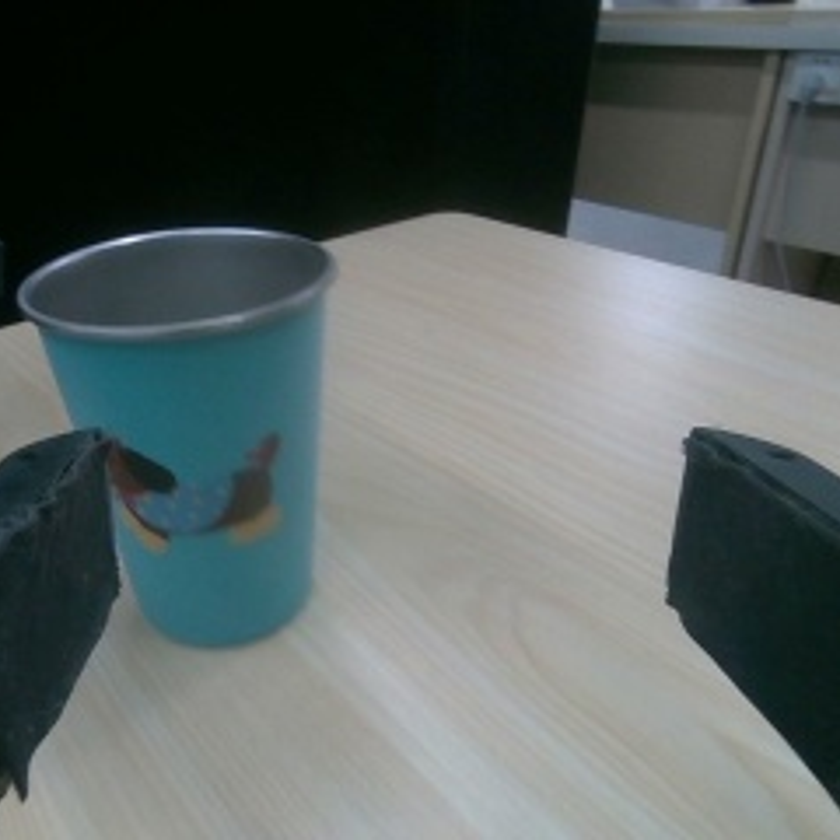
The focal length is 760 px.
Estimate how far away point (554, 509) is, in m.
0.293
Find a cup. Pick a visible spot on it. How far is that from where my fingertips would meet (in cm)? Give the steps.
Where the fingertips would meet: at (384, 464), depth ≈ 11.2 cm
Cup: at (197, 428), depth ≈ 19.0 cm
Forward = object depth - fingertip depth = 19.0 - 11.2 = 7.8 cm
Right of the fingertips ≈ -4.0 cm
Down from the fingertips ≈ -0.4 cm
Straight-line distance = √(forward² + right² + down²) = √(7.8² + (-4.0)² + (-0.4)²) = 8.8 cm
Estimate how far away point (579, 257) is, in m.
0.550
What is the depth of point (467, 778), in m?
0.196
